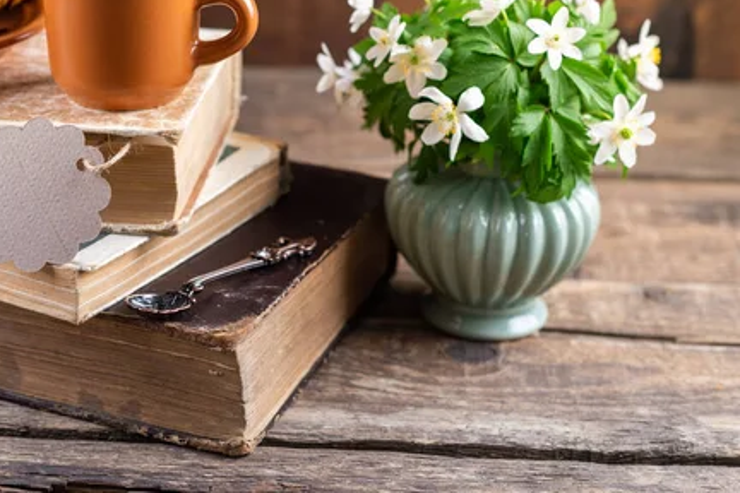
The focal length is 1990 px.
Distance of the brown coffee cup @ column 132, row 12 from camera < 1600 mm? Reply YES or NO. -> YES
i need the depth for the silver spoon @ column 201, row 281 -> 808 mm
the depth at the green ceramic vase @ column 487, row 249? -> 836 mm
Calculate the distance from the bouquet of white flower @ column 502, row 71 to the green ceramic vase @ column 487, row 249. -> 79 mm
